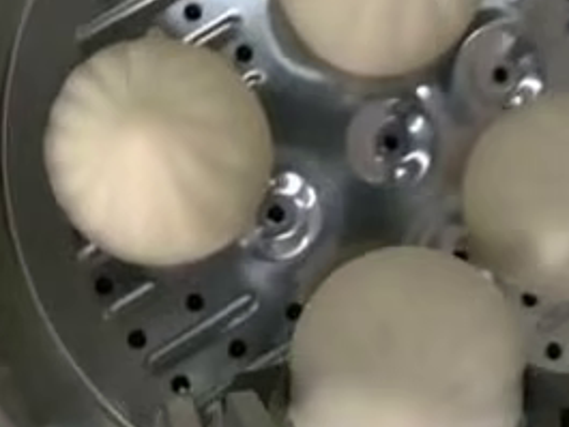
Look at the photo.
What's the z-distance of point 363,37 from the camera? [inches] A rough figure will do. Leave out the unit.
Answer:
9
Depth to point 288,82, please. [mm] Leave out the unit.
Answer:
268
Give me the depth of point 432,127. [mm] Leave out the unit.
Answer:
266
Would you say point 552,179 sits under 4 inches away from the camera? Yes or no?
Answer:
no
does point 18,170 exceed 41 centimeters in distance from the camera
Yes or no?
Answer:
no
